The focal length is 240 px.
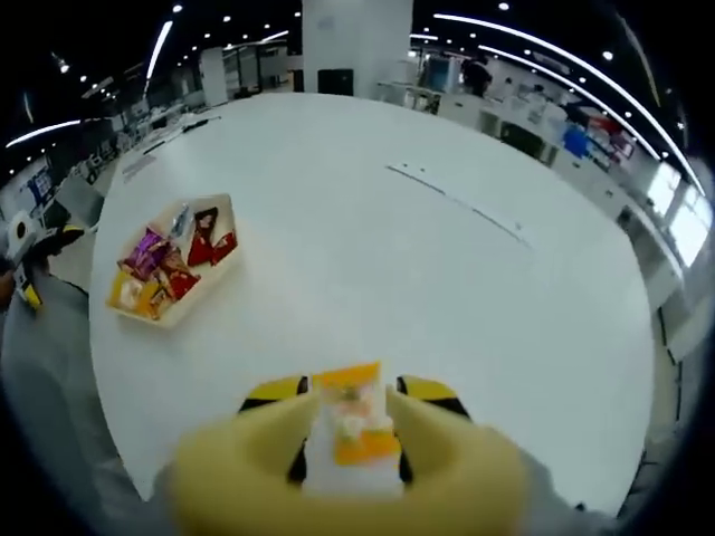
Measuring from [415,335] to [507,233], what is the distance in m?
0.234

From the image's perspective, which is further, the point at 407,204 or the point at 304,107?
the point at 304,107

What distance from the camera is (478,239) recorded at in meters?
0.284

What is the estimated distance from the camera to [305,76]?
2308mm

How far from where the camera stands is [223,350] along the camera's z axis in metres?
0.183

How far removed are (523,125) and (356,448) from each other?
2.320 metres

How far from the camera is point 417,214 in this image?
12.15 inches

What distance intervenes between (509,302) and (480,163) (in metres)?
0.404

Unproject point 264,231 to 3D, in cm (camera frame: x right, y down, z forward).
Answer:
(-11.2, -5.4, 28.0)

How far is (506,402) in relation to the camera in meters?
0.154

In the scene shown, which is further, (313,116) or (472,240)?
(313,116)

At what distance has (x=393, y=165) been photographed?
40.4 centimetres

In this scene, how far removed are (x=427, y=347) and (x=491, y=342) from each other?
68 mm

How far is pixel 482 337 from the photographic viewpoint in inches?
7.72

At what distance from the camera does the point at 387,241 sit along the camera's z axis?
27.3cm

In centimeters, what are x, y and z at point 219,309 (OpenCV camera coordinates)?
(-13.4, 3.6, 20.9)

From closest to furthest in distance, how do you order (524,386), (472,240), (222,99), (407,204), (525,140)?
(524,386) → (472,240) → (407,204) → (525,140) → (222,99)

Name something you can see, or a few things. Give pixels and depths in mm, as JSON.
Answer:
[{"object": "pale hexagonal tray", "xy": [168, 316], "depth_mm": 182}, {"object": "orange-and-white snack packet", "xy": [355, 430], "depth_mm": 138}, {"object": "white round table", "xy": [447, 290], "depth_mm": 230}]
